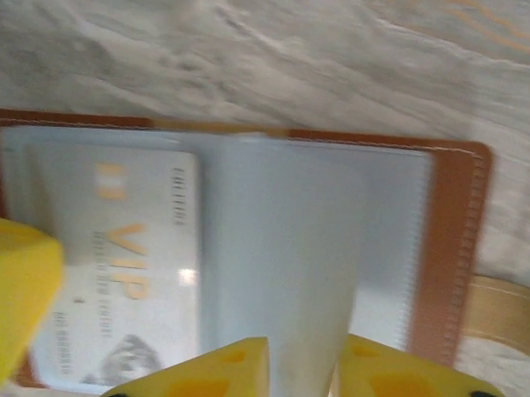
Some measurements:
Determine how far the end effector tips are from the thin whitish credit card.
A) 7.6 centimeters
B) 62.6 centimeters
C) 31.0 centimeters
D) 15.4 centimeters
A) 7.6 centimeters
